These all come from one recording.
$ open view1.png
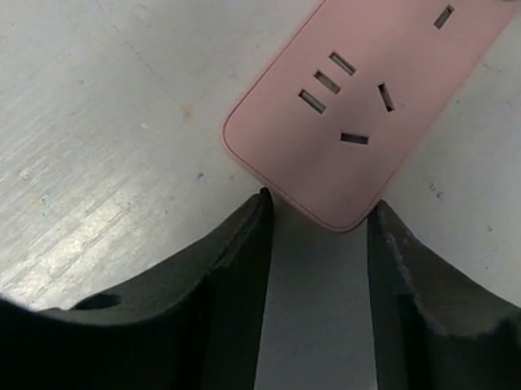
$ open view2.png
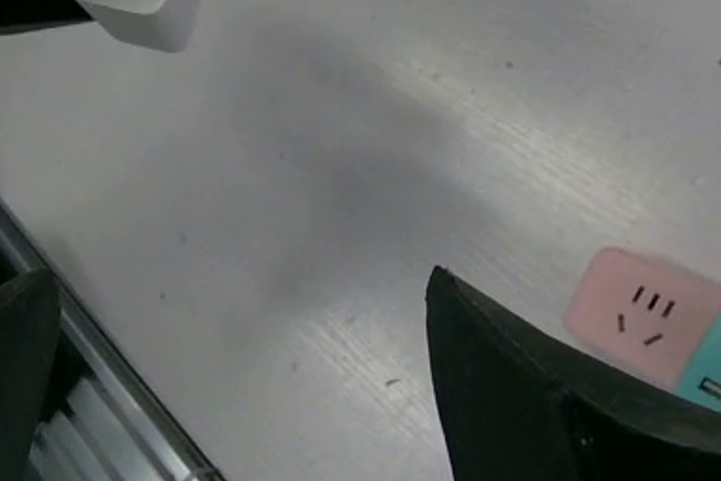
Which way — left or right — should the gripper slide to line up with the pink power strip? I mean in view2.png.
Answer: right
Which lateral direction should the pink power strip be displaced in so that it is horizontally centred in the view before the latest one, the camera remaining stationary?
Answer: left
